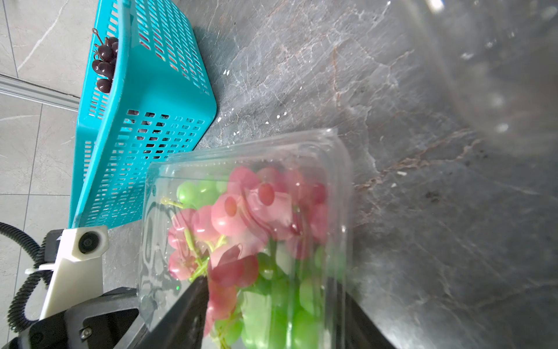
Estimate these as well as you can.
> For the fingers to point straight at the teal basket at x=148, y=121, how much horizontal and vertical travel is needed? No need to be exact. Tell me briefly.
Correction is 0.12 metres left and 0.05 metres up.
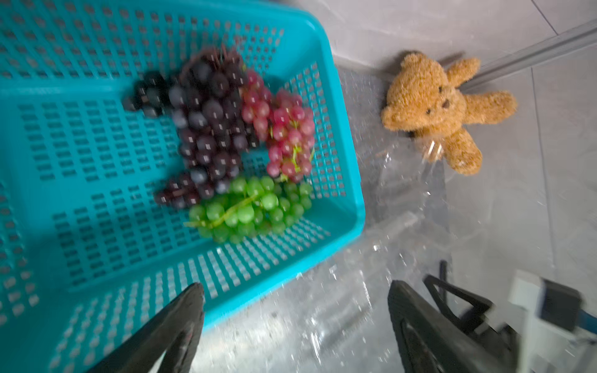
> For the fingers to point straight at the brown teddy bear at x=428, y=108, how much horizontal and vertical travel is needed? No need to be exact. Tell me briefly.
Correction is 0.26 metres right and 0.02 metres up.
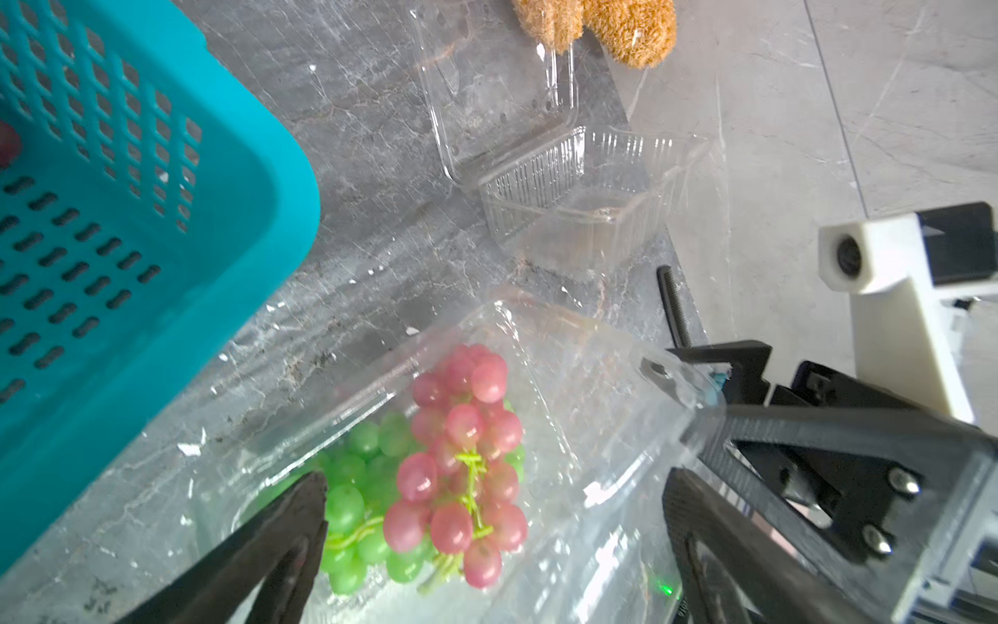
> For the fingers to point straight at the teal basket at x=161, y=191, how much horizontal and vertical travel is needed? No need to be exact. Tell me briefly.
Correction is 0.15 metres left and 0.06 metres up.
